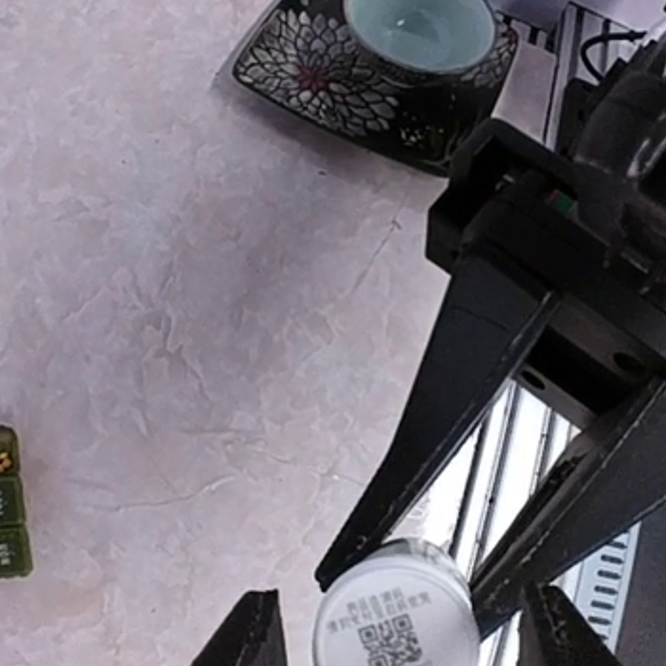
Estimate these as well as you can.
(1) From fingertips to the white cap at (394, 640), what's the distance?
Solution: I estimate 0.4 centimeters.
